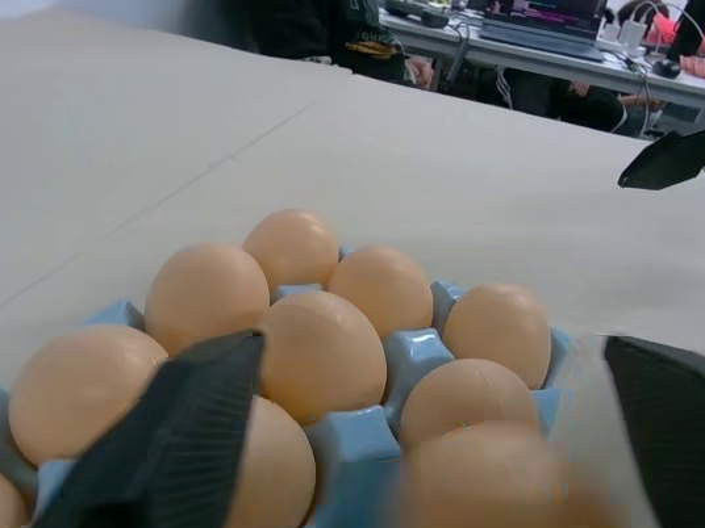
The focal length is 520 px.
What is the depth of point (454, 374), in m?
0.167
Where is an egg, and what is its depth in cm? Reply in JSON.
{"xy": [208, 292], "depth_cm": 18.5}
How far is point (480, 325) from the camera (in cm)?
20.3
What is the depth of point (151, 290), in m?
0.192
